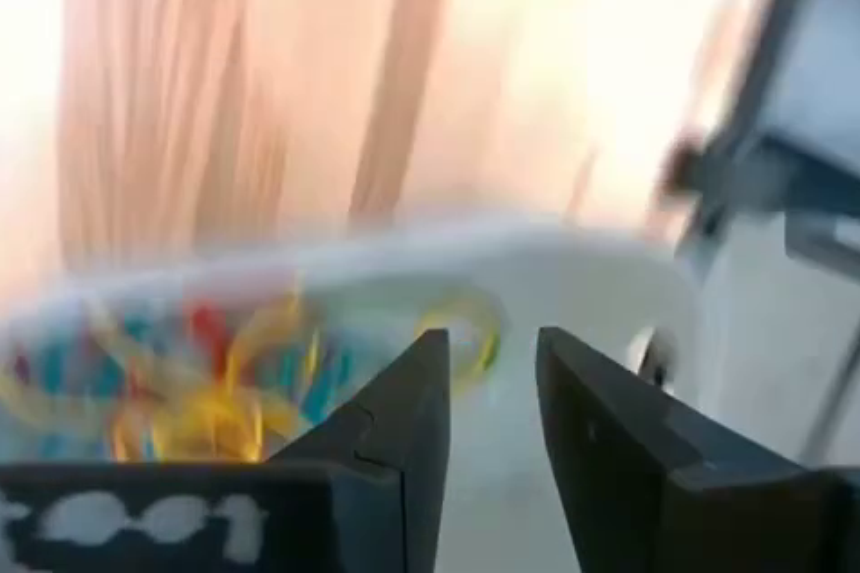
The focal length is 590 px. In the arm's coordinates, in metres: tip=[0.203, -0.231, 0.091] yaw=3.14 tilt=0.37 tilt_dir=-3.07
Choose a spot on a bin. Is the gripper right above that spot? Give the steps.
Bin: pixel (589, 266)
Where the gripper would land: (369, 222)
Offset right in the picture ≈ 0.088 m
Offset up in the picture ≈ -0.027 m
Picture right, in the arm's axes = (cos(yaw), sin(yaw)) = (cos(3.14), sin(3.14)) = (-1.000, 0.002)
Picture up, in the arm's axes = (-sin(yaw), cos(yaw)) = (-0.002, -1.000)
Move = offset right × picture right + offset up × picture up = 0.088 × (-1.000, 0.002) + (-0.027) × (-0.002, -1.000) = (-0.088, 0.027) m
Goal = tip + move = (0.203, -0.231) + (-0.088, 0.027) = (0.115, -0.204) m
Distance to move = √((-0.088)² + 0.027²) = 0.092 m
Lined up (within 0.02 m)? 0.092 ≥ 0.02, so no
